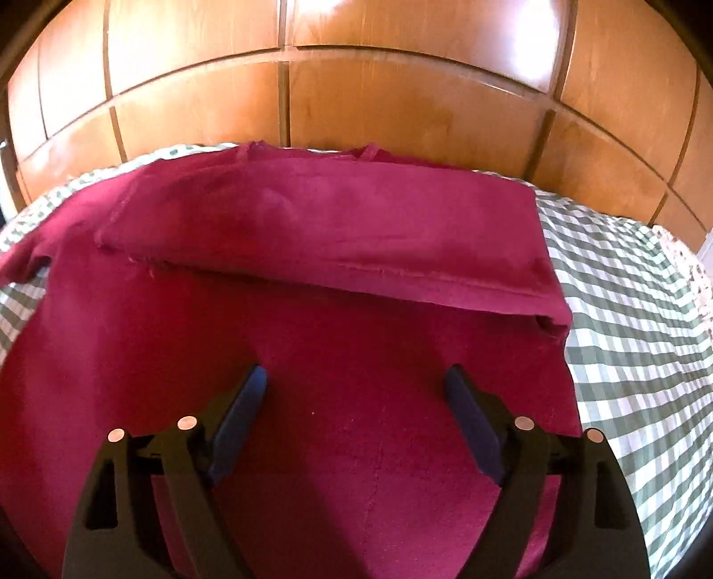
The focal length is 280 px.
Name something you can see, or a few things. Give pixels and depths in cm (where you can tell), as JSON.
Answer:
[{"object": "glossy wooden panelled wall", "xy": [401, 103], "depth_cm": 31.2}, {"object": "dark red garment", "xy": [339, 250], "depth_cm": 14.1}, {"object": "green-and-white checked cloth", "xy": [633, 321]}]

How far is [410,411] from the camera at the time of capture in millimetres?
102

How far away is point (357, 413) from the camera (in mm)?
101

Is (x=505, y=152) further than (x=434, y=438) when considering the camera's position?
Yes

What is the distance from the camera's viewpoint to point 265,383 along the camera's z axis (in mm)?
104

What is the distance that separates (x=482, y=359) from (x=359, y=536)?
93mm

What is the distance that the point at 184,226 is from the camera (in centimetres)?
14.9

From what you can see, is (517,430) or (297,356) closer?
(517,430)

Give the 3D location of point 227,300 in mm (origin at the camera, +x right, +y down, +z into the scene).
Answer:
(-67, 1, 131)

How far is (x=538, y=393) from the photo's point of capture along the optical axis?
0.105 metres

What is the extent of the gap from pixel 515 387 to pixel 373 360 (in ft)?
0.227

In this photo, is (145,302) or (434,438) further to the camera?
(145,302)

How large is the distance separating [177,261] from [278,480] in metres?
0.133

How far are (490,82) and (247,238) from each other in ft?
1.260

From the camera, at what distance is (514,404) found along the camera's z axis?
103 millimetres

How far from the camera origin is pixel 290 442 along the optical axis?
9.3 centimetres

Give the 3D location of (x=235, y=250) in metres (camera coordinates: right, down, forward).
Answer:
(-0.066, -0.026, 0.138)

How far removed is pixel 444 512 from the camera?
77 mm
